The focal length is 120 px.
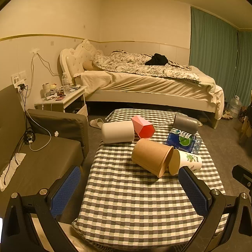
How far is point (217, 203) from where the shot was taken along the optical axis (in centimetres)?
4.6

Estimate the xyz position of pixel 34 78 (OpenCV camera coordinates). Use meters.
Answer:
(-0.877, -0.471, 0.828)

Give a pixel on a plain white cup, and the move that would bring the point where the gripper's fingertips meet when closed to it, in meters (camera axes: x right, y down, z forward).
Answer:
[118, 132], offset (-0.027, -0.023, 0.242)

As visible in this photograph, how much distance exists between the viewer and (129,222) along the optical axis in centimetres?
19.2

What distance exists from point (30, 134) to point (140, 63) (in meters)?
1.68

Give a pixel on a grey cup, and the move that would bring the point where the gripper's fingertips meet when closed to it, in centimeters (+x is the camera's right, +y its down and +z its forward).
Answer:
(186, 121), offset (23.1, -6.2, 29.5)

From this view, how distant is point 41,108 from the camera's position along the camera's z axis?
89.4cm

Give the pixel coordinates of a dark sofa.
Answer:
(27, 155)

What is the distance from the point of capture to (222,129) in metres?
1.39

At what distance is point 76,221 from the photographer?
0.18 metres

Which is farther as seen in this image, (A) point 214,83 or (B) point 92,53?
(B) point 92,53

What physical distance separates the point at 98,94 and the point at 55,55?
2.473ft

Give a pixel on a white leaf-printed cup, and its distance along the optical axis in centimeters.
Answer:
(185, 162), 26.0 centimeters

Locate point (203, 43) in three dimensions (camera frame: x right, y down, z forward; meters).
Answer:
(1.817, -2.035, 1.883)

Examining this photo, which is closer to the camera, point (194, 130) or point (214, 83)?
point (194, 130)

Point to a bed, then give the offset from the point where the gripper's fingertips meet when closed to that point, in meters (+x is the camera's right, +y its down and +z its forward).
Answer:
(149,81), offset (0.252, -0.535, 1.114)

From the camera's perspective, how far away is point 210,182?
0.839 feet

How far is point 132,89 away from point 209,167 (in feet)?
3.79

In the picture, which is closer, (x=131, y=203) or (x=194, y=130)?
(x=131, y=203)

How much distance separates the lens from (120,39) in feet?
7.08

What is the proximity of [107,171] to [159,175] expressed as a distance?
141 millimetres

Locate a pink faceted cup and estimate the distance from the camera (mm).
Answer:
(143, 127), 390 mm

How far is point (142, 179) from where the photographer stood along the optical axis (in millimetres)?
289
